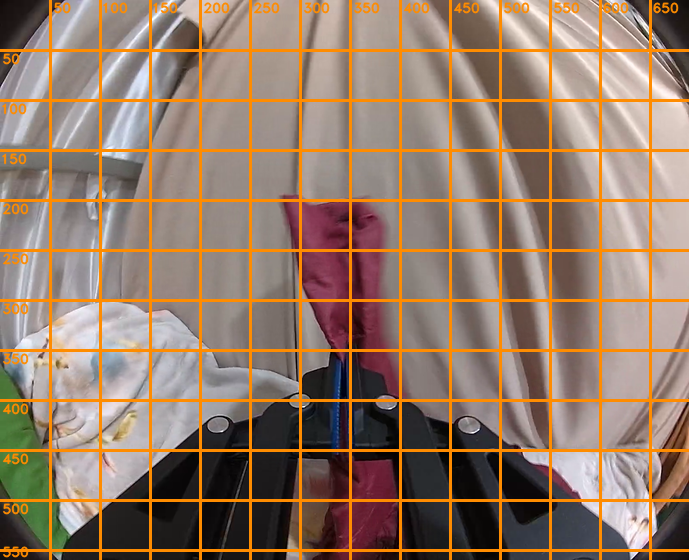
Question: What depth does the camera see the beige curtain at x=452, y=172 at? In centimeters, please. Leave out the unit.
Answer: 33.4

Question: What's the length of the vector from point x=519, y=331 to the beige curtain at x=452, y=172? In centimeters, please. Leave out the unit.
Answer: 26.0

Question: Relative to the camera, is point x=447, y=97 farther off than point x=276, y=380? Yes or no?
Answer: No

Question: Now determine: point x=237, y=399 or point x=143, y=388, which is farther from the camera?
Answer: point x=237, y=399

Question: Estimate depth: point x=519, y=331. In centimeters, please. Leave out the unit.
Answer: 34.0

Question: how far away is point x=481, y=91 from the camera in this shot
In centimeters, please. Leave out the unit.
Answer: 28.9

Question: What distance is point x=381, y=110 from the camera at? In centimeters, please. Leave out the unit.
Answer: 34.3

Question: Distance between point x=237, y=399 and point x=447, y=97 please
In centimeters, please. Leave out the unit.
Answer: 58.0

